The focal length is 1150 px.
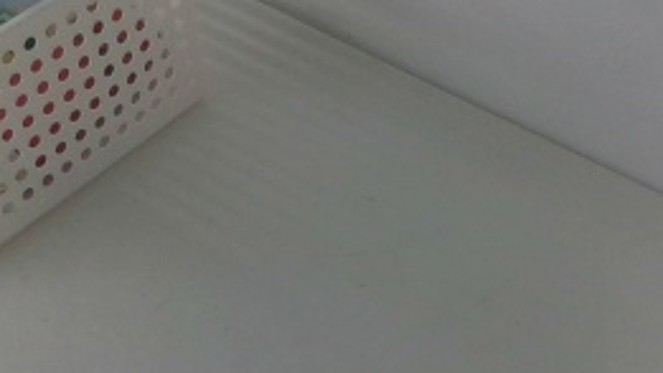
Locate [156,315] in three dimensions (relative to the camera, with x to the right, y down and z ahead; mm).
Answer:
(-102, 76, 668)

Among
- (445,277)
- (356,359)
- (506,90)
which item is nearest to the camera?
(356,359)

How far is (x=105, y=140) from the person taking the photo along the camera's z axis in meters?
0.752

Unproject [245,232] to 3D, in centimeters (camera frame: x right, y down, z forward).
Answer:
(-5.4, 2.9, 71.8)

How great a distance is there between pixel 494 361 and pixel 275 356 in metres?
0.123

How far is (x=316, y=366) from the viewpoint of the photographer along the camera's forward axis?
63.5 centimetres

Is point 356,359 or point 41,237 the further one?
point 41,237

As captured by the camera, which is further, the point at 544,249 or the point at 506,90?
the point at 506,90

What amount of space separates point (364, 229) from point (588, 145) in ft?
0.522

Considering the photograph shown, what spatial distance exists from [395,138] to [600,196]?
5.65 inches

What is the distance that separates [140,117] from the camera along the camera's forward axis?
2.541ft

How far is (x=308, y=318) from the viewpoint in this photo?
2.170 feet

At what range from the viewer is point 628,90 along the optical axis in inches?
27.38

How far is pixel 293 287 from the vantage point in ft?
2.234

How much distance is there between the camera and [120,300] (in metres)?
0.680

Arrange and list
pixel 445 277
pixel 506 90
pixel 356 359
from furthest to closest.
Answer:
pixel 506 90, pixel 445 277, pixel 356 359

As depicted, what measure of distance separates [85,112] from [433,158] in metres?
0.225

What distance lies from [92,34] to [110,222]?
11.8 cm

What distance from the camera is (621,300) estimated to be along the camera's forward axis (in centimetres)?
66.2

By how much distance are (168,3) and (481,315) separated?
27.8cm

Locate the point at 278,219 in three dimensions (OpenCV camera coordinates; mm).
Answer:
(-34, 21, 724)

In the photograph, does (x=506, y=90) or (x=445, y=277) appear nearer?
(x=445, y=277)

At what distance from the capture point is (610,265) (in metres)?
0.683
